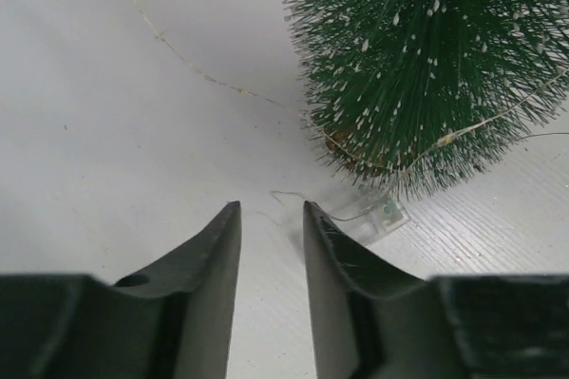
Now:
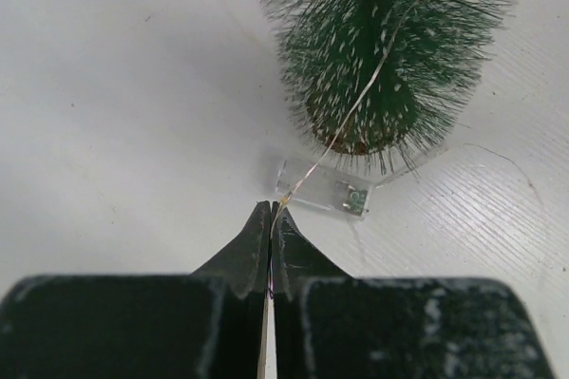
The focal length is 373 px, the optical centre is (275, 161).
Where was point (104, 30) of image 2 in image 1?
[108, 45]
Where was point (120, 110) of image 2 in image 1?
[120, 137]
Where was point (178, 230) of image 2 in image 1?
hidden
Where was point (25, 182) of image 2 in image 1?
[2, 213]
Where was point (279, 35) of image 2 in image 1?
[303, 67]
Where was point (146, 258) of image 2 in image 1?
hidden
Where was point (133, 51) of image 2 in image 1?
[139, 71]
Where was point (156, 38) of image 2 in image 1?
[166, 59]
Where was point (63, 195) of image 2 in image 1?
[47, 230]
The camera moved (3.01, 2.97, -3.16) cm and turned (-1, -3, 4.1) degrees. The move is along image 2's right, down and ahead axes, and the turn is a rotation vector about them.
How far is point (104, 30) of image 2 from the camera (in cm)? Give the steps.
In image 1: (108, 45)
Lens distortion: small
Without the rotation = (108, 45) rotated by (1, 3, -4.1) degrees = (122, 52)
Disparity in y = 52 - 30 = 22 px
Pixels from centre = 52 - 161 = -109 px
Depth = (focal length × move down - pixels from centre × move ahead) / disparity = (373 × 2.97 - (-109) × (-3.16)) / 22 = (1107.81 - 344.44) / 22 = 763.37 / 22 = 34.7 cm
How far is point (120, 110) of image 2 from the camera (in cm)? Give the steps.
In image 1: (120, 137)
Lens distortion: small
Without the rotation = (120, 137) rotated by (1, 3, -4.1) degrees = (141, 141)
Disparity in y = 141 - 110 = 31 px
Pixels from centre = 141 - 161 = -20 px
Depth = (focal length × move down - pixels from centre × move ahead) / disparity = (373 × 2.97 - (-20) × (-3.16)) / 31 = (1107.81 - 63.2) / 31 = 1044.61 / 31 = 33.7 cm
